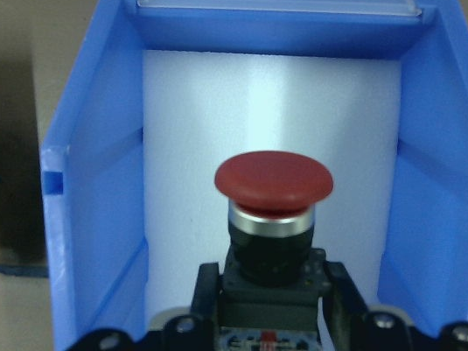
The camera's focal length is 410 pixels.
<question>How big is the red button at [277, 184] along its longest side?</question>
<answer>Around 4.2 centimeters.</answer>
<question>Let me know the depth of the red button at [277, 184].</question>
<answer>Around 14.0 centimeters.</answer>
